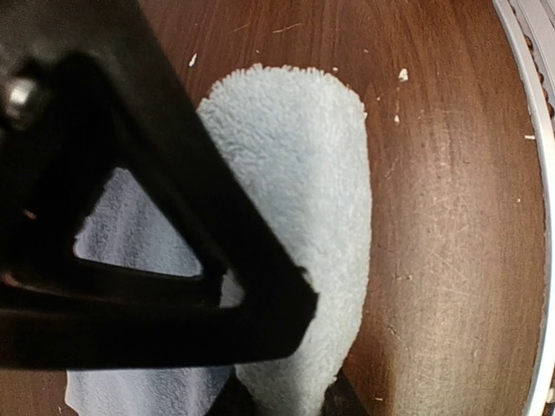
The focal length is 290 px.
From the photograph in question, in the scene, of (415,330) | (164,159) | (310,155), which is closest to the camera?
(164,159)

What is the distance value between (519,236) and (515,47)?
0.104 m

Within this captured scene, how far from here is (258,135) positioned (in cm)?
7.1

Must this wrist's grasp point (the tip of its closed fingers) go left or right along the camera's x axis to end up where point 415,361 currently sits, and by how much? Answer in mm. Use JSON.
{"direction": "right", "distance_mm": 52}

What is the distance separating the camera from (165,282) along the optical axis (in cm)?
8.2

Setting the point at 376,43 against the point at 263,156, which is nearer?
the point at 263,156

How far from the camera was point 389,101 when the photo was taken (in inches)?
4.67

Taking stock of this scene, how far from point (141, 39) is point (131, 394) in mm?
161

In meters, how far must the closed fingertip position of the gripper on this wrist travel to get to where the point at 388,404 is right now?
0.050

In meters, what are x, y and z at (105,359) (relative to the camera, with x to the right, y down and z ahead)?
(-0.028, 0.022, 0.035)

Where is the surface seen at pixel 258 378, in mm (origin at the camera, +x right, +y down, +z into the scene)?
(-7, 43, 70)

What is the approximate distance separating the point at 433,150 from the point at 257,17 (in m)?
0.123

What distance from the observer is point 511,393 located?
8.6cm

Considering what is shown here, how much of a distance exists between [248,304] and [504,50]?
0.171 meters

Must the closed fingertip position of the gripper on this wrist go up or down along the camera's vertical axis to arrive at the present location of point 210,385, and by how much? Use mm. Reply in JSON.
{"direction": "down", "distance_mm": 18}

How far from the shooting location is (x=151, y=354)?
41mm

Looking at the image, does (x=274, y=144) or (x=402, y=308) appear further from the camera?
(x=402, y=308)

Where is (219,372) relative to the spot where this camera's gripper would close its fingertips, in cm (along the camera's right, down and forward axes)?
(-2.8, 1.0, 1.3)

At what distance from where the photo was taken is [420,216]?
0.109 meters

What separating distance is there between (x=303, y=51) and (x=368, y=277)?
113 millimetres

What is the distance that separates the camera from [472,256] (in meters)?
0.102

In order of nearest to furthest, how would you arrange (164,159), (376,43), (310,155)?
(164,159) → (310,155) → (376,43)

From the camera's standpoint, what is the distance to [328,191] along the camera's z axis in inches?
2.82

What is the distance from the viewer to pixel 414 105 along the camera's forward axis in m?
0.116

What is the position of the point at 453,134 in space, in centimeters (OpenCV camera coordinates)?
(7.4, -3.6, 11.0)

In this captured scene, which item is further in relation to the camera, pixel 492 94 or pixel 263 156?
pixel 492 94

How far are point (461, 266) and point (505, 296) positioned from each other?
26 mm
